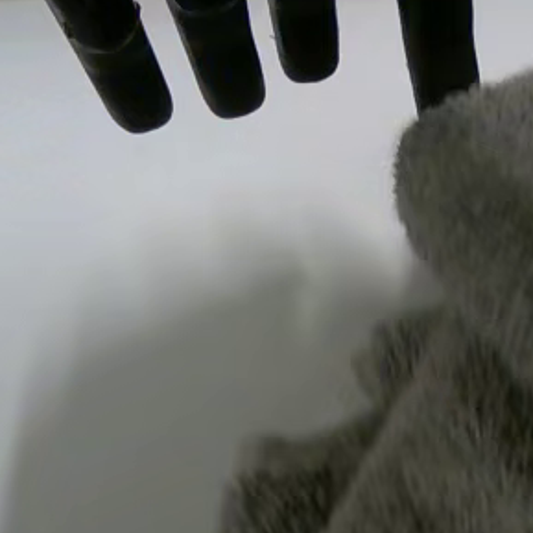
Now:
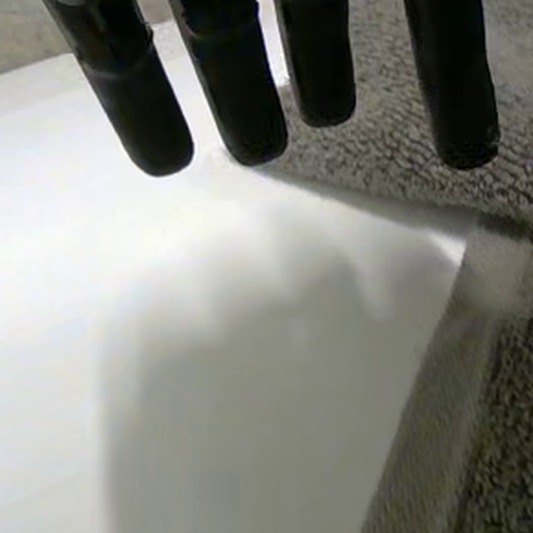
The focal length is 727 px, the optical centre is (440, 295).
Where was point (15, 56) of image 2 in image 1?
out of view
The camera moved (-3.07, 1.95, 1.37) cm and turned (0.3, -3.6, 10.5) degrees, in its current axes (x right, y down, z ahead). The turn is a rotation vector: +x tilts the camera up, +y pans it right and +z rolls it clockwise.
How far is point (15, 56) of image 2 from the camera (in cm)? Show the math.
In image 1: out of view, so can't triangulate
Estimated depth ≈ 58.1 cm
